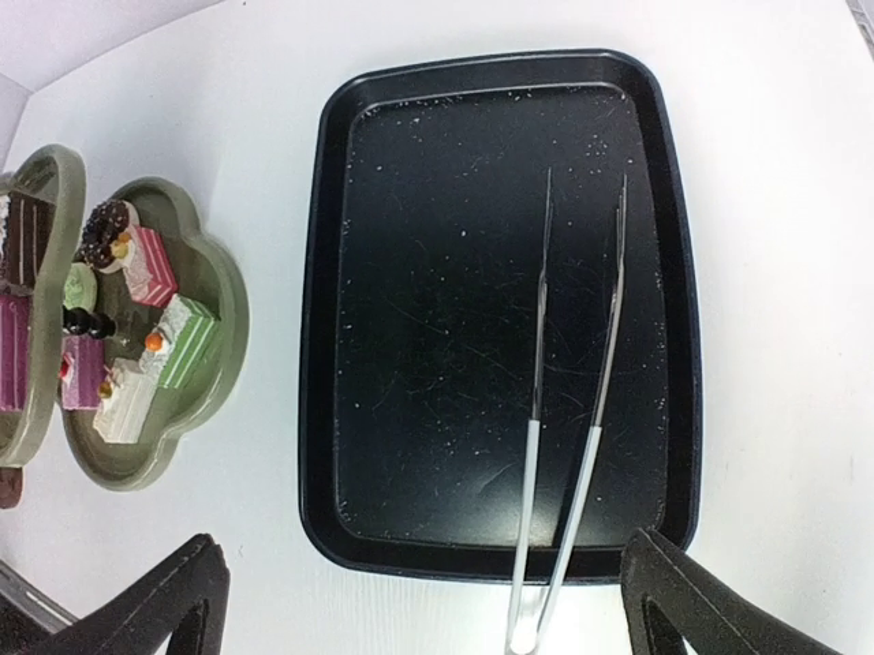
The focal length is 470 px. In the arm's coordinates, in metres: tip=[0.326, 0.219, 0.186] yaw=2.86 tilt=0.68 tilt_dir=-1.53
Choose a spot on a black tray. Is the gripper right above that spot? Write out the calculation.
Black tray: at (434, 156)
Going straight down, the gripper lands at: (502, 468)
Error right in the picture: about -0.037 m
Error up in the picture: about 0.210 m
Picture right, in the arm's axes = (cos(yaw), sin(yaw)) = (cos(2.86), sin(2.86)) = (-0.961, 0.278)
Picture up, in the arm's axes = (-sin(yaw), cos(yaw)) = (-0.278, -0.961)
Move = error right * picture right + error up * picture up = -0.037 * (-0.961, 0.278) + 0.210 * (-0.278, -0.961) = (-0.023, -0.212) m
Target = tip + move = (0.326, 0.219) + (-0.023, -0.212) = (0.303, 0.007) m
Distance to move = sqrt((-0.023)^2 + (-0.212)^2) = 0.213 m
Lined up (within 0.02 m)? 0.213 >= 0.02, so no
